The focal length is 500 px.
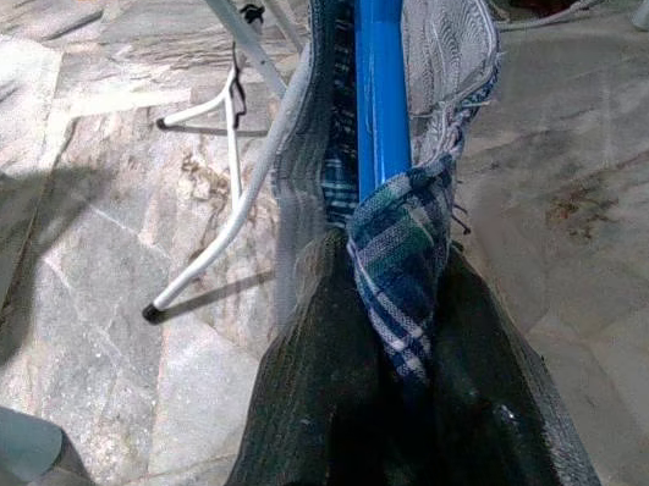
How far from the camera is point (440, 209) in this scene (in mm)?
64

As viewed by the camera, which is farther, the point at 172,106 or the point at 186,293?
the point at 172,106

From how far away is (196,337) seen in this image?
870 mm

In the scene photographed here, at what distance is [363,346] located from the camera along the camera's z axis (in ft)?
0.196

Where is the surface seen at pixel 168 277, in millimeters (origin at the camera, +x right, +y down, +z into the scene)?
(-294, 65, 949)

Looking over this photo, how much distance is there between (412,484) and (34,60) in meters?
1.707

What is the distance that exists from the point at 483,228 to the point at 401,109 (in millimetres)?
928

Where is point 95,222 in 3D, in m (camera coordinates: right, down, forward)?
(-0.470, -0.042, 1.042)

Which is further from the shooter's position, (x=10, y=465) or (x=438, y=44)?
(x=10, y=465)

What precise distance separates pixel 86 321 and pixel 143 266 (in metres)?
0.138

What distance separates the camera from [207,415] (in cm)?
78.8

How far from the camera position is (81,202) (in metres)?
1.081

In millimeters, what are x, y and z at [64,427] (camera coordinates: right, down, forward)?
(-404, 287, 793)

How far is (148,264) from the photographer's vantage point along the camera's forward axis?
3.180 ft

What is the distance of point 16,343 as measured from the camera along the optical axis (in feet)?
2.906

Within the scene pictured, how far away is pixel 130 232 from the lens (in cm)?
102.1

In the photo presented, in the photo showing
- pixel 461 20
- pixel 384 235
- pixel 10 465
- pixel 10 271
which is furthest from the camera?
pixel 10 271

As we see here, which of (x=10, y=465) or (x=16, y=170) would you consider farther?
(x=16, y=170)

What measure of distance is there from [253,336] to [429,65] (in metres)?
0.787

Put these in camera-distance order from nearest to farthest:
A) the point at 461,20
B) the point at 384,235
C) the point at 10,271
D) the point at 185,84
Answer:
the point at 384,235
the point at 461,20
the point at 10,271
the point at 185,84

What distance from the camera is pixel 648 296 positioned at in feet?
2.886

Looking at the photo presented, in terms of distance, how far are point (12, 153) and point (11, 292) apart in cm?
41.8

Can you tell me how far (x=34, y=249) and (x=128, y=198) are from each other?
203mm
